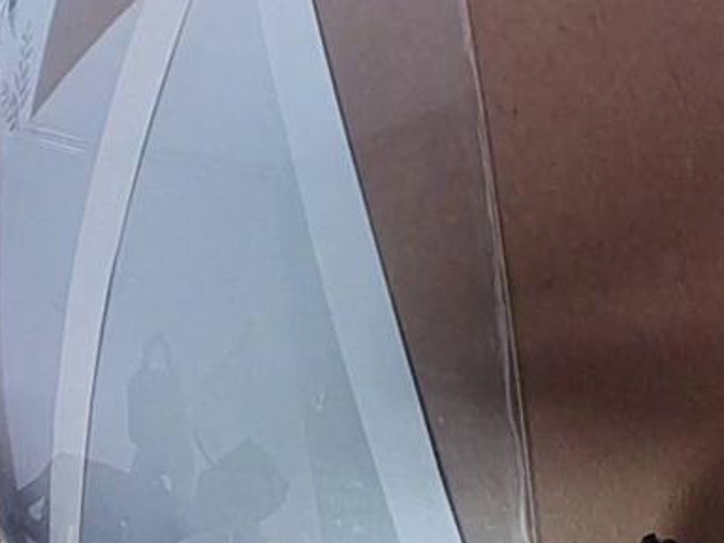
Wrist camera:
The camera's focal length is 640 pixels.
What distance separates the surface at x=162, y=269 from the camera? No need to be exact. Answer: 18 centimeters.
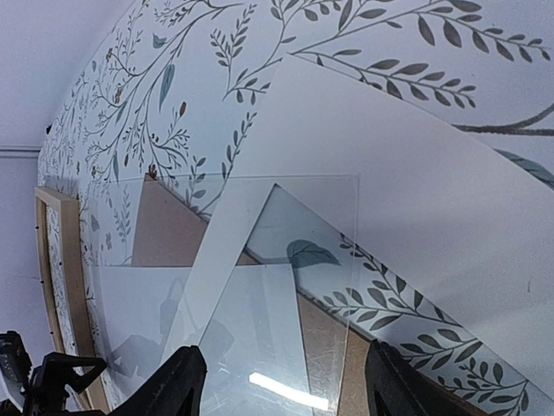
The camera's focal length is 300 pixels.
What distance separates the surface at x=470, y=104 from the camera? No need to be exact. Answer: 7 centimeters.
